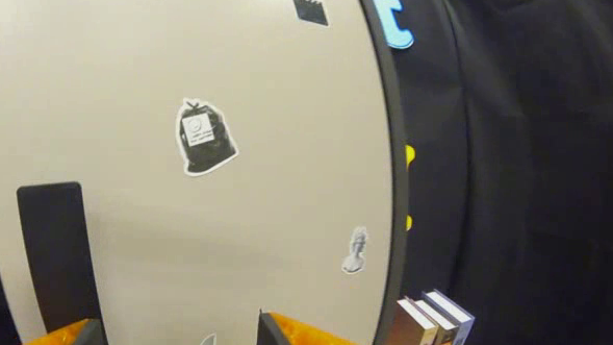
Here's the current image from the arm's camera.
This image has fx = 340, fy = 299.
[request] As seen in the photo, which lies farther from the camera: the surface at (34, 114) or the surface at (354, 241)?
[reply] surface at (354, 241)
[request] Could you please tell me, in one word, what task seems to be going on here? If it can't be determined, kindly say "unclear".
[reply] Unclear
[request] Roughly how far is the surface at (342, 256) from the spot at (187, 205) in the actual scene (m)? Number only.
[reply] 0.158
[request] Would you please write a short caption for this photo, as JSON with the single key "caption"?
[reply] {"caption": "A pale panel with a dark curved rim, decorated with cut-out stickers including a black bag and a grey bust, beside dark fabric"}
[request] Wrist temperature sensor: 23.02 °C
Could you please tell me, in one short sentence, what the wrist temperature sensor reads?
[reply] The wrist temperature sensor reads 23.02 °C.
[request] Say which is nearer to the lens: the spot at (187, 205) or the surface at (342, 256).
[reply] spot at (187, 205)
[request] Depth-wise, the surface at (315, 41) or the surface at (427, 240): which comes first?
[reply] surface at (315, 41)
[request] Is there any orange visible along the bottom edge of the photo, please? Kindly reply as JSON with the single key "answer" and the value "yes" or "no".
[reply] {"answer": "yes"}
